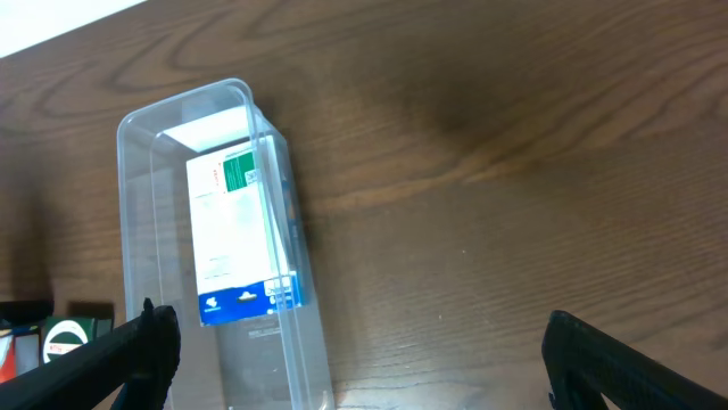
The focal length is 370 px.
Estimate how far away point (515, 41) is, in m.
0.365
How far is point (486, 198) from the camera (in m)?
0.343
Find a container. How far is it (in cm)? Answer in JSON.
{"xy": [298, 341], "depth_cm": 30.8}
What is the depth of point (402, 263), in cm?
34.9
